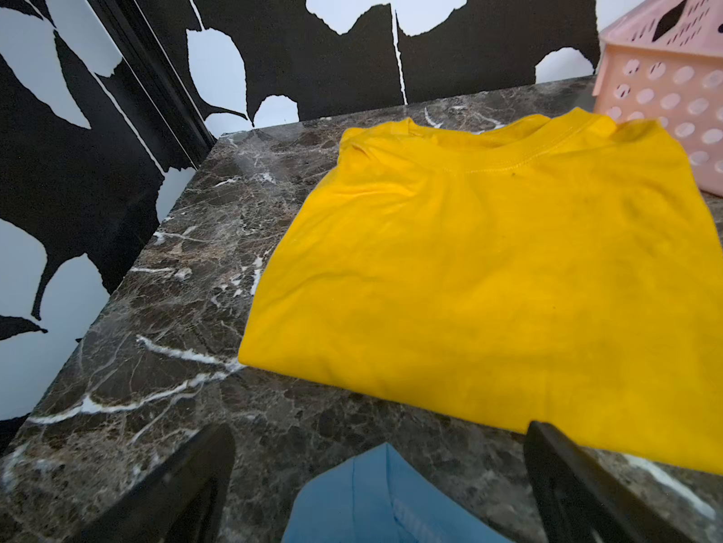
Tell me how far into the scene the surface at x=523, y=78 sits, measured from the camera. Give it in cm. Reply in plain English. Roughly 35.6 centimetres.
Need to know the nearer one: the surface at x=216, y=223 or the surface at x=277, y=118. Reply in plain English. The surface at x=216, y=223 is closest.
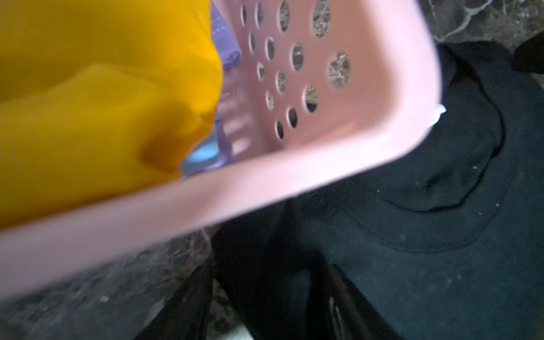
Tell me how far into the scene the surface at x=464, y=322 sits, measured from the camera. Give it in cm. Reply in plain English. Roughly 11.6 centimetres.
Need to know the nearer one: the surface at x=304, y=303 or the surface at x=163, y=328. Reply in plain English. The surface at x=163, y=328 is closest.
